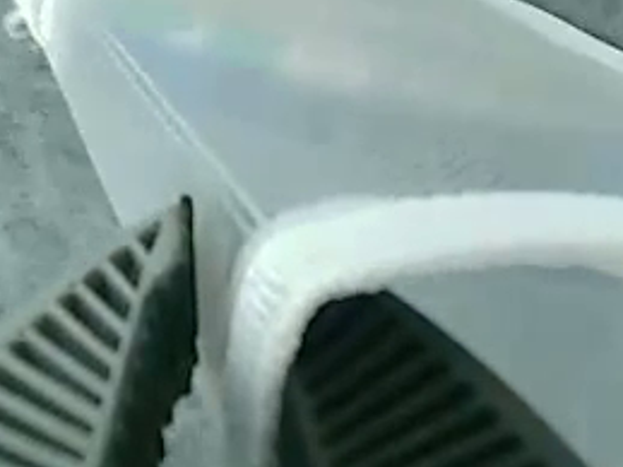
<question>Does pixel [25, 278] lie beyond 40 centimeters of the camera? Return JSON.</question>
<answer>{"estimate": false}</answer>
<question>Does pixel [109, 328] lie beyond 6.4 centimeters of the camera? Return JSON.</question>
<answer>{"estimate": true}</answer>
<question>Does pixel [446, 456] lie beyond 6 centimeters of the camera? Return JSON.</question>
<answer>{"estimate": true}</answer>
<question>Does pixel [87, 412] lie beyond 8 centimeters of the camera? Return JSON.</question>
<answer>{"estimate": true}</answer>
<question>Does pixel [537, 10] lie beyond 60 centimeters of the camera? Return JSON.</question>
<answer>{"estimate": false}</answer>
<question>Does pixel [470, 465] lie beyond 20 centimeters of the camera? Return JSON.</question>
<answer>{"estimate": false}</answer>
